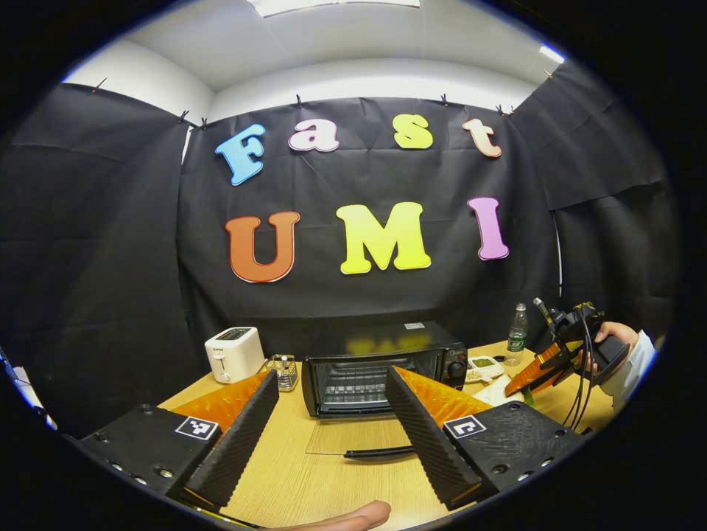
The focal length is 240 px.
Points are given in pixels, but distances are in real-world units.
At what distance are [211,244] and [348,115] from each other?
2.906 ft

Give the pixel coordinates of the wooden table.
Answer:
(308, 472)

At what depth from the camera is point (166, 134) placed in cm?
64.0

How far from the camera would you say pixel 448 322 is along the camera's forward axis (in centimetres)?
81.9

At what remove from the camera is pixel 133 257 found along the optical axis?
1.830 feet

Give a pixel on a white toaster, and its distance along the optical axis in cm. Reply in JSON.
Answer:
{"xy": [233, 354], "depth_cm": 53.3}

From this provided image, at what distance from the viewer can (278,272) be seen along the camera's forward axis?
0.822 m

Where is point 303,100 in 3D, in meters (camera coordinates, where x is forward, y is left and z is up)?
(0.930, 0.235, 0.989)

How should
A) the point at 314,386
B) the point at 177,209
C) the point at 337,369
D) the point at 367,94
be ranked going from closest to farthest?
1. the point at 314,386
2. the point at 337,369
3. the point at 177,209
4. the point at 367,94

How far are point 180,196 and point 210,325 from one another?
657 millimetres

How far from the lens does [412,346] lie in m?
0.422

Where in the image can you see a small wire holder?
(283, 371)

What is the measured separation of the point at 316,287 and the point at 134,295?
687 mm

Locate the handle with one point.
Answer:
(378, 452)

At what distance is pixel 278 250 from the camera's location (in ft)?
2.713

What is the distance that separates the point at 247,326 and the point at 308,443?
23.44 inches

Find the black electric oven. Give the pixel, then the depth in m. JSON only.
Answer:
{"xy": [381, 354], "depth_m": 0.399}

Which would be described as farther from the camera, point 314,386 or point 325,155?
point 325,155

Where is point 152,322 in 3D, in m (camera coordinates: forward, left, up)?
(0.601, 0.732, -0.236)

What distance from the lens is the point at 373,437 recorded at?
1.125ft

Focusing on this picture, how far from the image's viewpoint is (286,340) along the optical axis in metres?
0.807

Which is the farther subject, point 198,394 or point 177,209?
point 177,209
